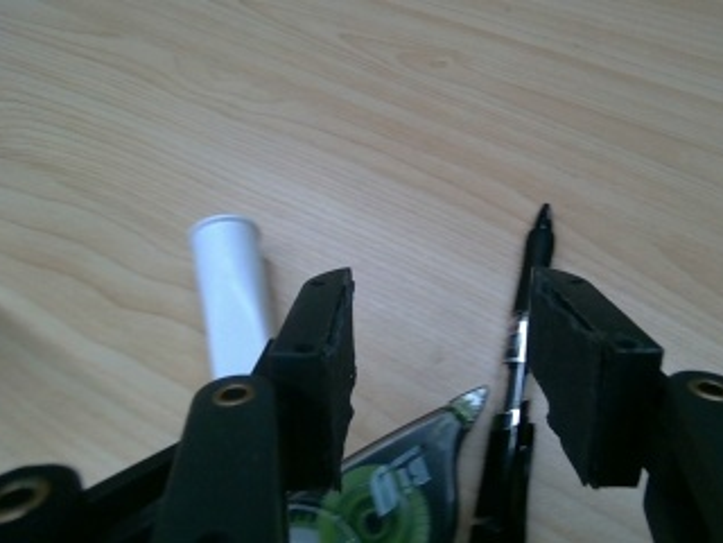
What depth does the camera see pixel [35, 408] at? 179 mm
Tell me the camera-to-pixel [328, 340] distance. 79 mm
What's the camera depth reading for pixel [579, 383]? 76 mm
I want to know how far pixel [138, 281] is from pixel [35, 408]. 56 mm
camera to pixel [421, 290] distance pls 189 mm
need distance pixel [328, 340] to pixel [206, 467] 27 mm
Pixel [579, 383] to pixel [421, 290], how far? 115 mm
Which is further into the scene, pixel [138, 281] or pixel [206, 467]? pixel [138, 281]
